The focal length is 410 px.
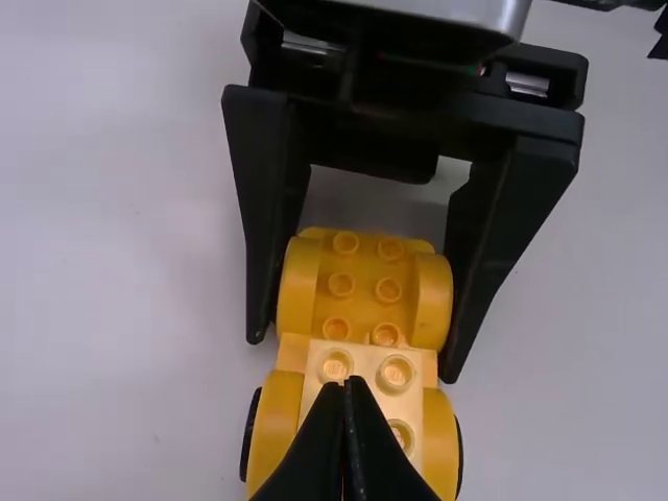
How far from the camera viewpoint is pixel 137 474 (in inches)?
4.90

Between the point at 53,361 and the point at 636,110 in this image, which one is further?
the point at 636,110

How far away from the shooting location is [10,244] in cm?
15.5

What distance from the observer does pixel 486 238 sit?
4.62 inches

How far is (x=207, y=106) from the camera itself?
19.9 centimetres

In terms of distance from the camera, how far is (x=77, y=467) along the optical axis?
0.124 meters

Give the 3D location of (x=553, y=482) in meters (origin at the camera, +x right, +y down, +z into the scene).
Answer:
(0.071, 0.077, 0.135)

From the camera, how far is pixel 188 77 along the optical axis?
207 millimetres

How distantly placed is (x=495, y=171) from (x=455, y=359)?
0.196 feet

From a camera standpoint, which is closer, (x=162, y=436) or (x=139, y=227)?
(x=162, y=436)

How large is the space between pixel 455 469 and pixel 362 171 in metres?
0.104

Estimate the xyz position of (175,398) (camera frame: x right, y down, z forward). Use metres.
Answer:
(-0.056, 0.048, 0.136)

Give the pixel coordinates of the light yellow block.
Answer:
[367,373]

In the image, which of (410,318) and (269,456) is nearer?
(269,456)

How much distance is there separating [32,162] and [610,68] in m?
0.316

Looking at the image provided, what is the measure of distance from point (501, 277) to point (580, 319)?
0.069 meters

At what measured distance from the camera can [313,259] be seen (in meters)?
0.129

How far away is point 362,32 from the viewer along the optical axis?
0.336ft
